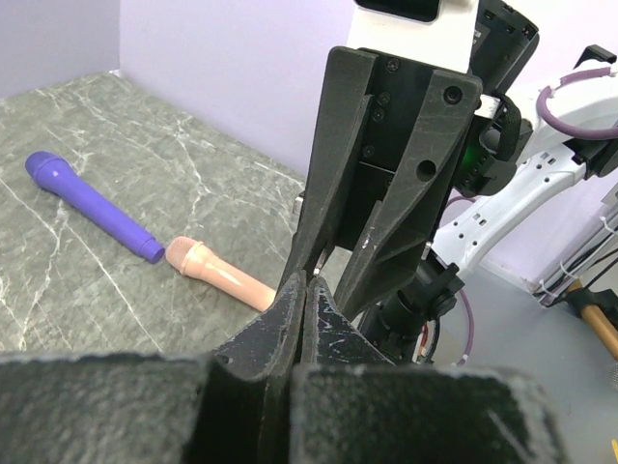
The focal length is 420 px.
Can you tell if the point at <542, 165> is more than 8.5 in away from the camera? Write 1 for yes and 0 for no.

1

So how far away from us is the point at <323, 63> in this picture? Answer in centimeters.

Roughly 74.3 cm.

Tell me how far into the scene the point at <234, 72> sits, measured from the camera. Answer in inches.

About 32.4 in.

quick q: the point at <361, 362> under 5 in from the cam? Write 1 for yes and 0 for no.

1

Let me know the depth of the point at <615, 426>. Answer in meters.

I'd estimate 0.595 m.

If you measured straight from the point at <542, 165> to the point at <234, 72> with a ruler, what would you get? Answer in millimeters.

Around 593 mm.

